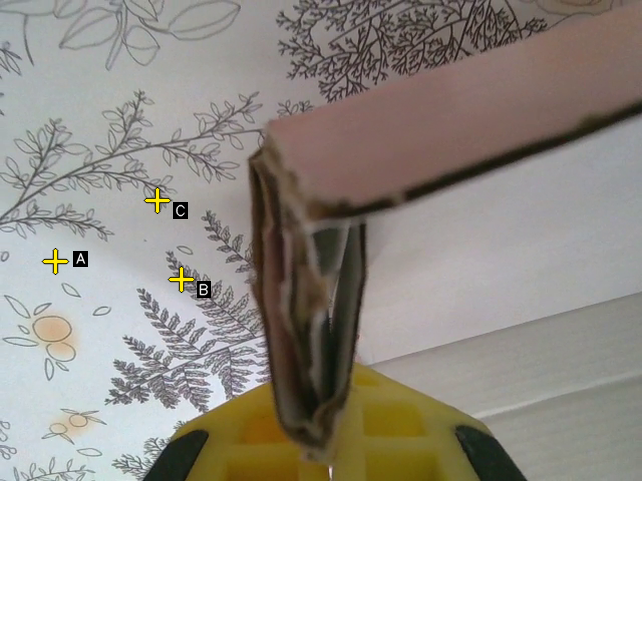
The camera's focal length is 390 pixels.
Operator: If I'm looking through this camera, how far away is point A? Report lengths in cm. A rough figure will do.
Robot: ~13 cm
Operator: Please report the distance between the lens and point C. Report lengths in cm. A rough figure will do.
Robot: ~13 cm
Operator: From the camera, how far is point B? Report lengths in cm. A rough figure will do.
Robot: ~14 cm
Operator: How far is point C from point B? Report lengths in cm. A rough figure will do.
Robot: ~3 cm
